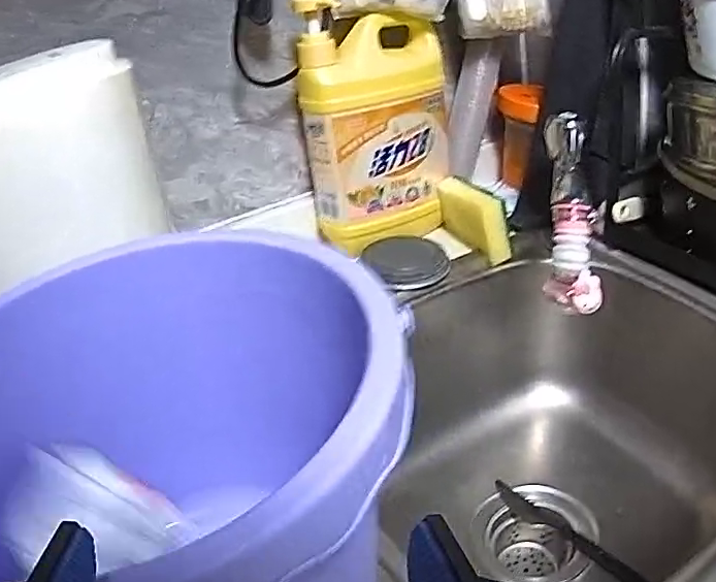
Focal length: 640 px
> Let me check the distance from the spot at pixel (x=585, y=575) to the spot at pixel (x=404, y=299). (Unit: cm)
Close to 27.8 centimeters.
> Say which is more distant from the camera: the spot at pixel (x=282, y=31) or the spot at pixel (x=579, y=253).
The farther one is the spot at pixel (x=282, y=31).
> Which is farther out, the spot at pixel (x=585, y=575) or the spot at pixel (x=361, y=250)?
The spot at pixel (x=361, y=250).
